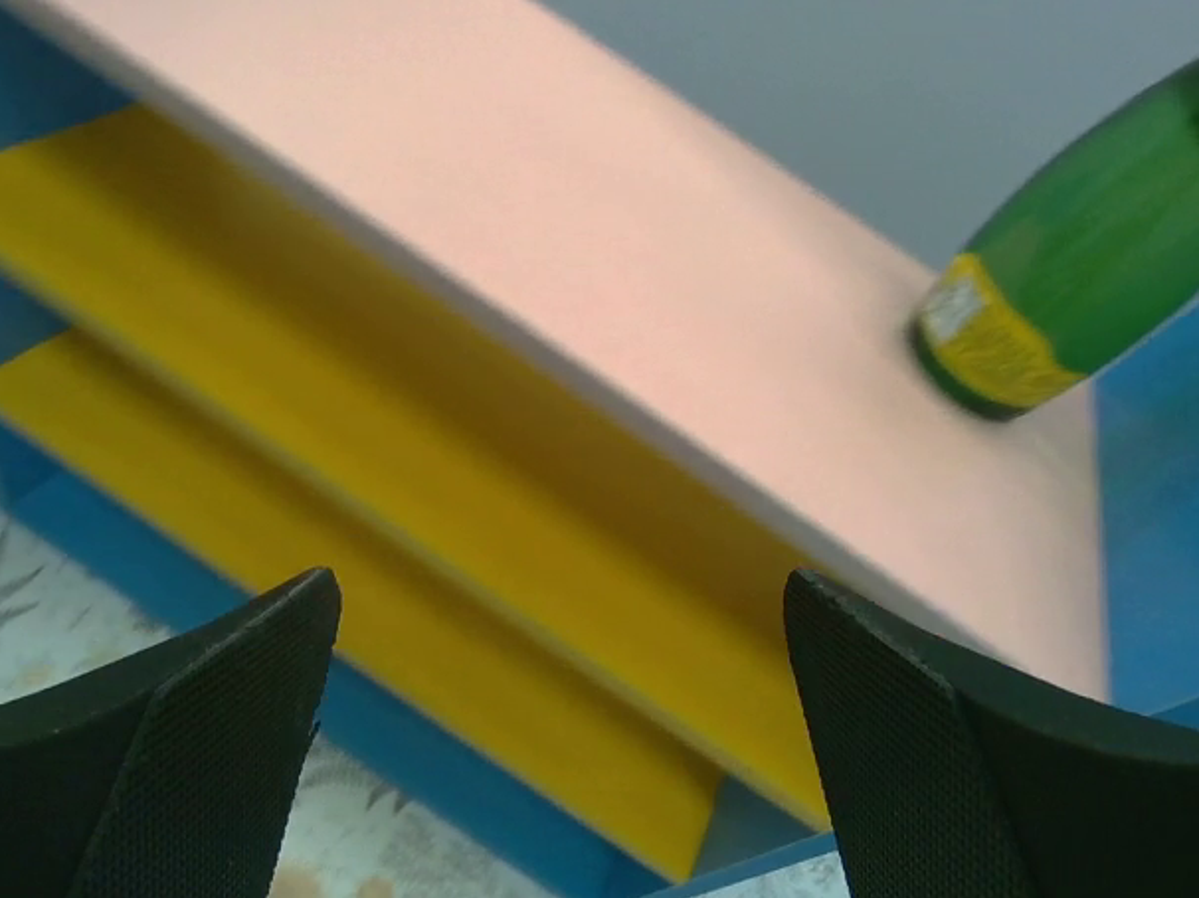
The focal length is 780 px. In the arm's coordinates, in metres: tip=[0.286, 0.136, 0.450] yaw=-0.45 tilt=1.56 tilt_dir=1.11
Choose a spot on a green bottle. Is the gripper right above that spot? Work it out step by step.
Green bottle: pixel (1051, 277)
Where the gripper would land: (510, 650)
Offset right in the image ≈ 0.165 m
Offset up in the image ≈ 0.140 m
Image right, in the arm's axes = (cos(yaw), sin(yaw)) = (cos(-0.45), sin(-0.45)) = (0.900, -0.435)
Image up, in the arm's axes = (-sin(yaw), cos(yaw)) = (0.435, 0.900)
Move = offset right * image right + offset up * image up = 0.165 * (0.900, -0.435) + 0.140 * (0.435, 0.900) = (0.209, 0.054) m
Target = tip + move = (0.286, 0.136) + (0.209, 0.054) = (0.495, 0.190) m
Length of the move = sqrt(0.209^2 + 0.054^2) = 0.216 m
Lined up (within 0.02 m)? 0.216 >= 0.02, so no
